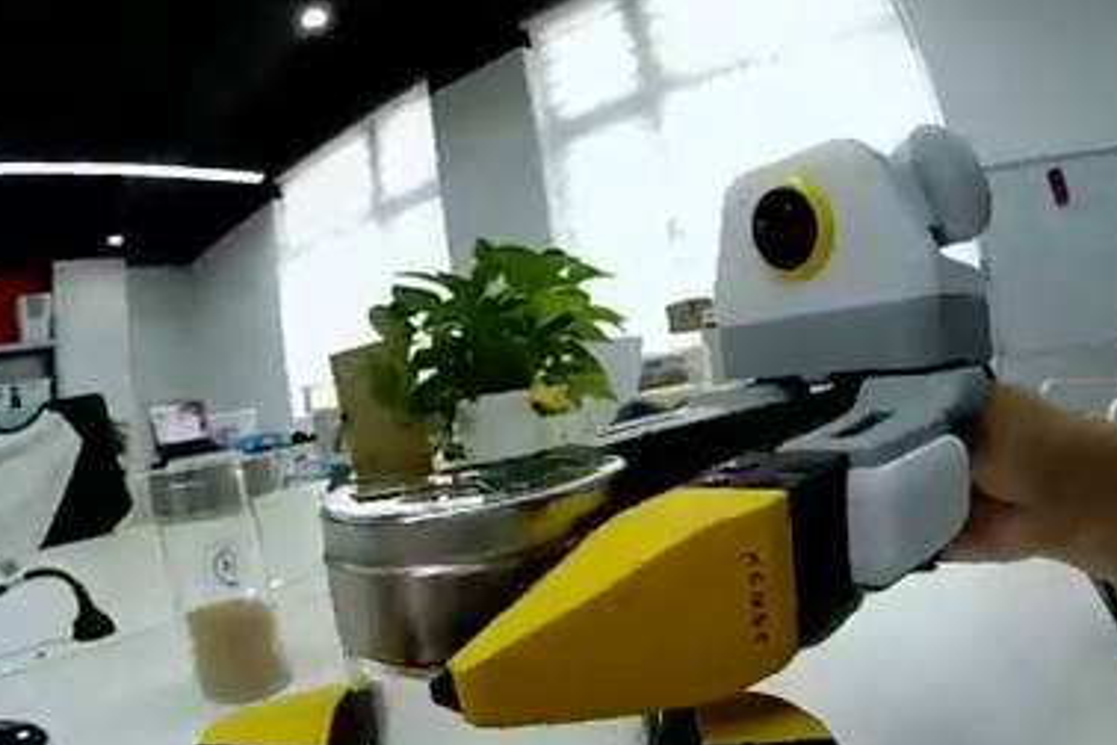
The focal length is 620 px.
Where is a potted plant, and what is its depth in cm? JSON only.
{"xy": [483, 356], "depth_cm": 90.9}
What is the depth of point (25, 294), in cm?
382.9
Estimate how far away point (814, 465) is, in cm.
8.7
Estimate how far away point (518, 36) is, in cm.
268.2
